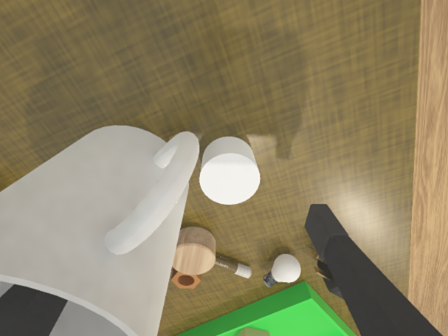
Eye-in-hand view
Find the difference in distance from the camera, the nut located at [185, 280] versus the cylinder located at [229, 172]. (Unit: centimetres)
Answer: 8.5 cm
Let me know the depth of the bulb located at [282, 270]. (Unit: centimetres)
Answer: 19.9 cm
How far are the bulb located at [282, 270] and the battery located at [232, 266] from each other, in centimetres?
Answer: 4.7 cm
Determine whether the mug located at [77, 242] is positioned at a distance of less than 3.9 cm from the camera.
Answer: No
